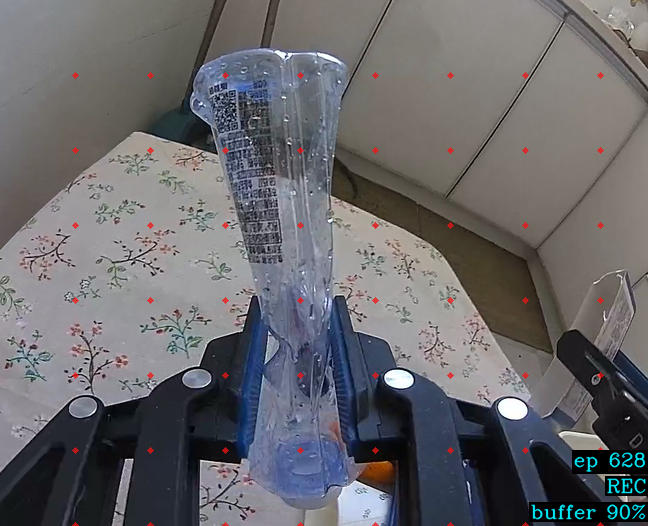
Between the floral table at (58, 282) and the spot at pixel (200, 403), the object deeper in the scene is the floral table at (58, 282).
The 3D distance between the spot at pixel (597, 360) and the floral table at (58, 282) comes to 0.38 meters.
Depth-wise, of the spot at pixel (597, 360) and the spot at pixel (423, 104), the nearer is the spot at pixel (597, 360).
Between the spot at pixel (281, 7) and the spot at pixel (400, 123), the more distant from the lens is the spot at pixel (400, 123).
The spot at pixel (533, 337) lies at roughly 0.95 meters from the camera.
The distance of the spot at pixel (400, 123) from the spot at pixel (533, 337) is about 0.71 meters.
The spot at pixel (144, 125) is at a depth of 0.71 meters.
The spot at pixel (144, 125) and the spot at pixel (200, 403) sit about 0.81 meters from each other.
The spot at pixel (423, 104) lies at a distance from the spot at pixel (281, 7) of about 0.43 meters.
